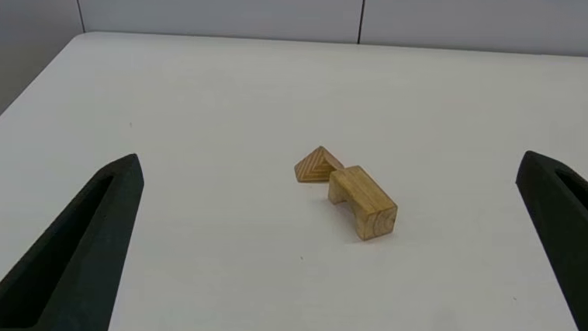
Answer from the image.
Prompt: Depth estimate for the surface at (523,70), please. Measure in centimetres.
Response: 69 cm.

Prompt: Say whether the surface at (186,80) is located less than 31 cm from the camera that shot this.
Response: No.

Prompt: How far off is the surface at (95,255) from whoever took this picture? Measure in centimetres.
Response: 9 cm.

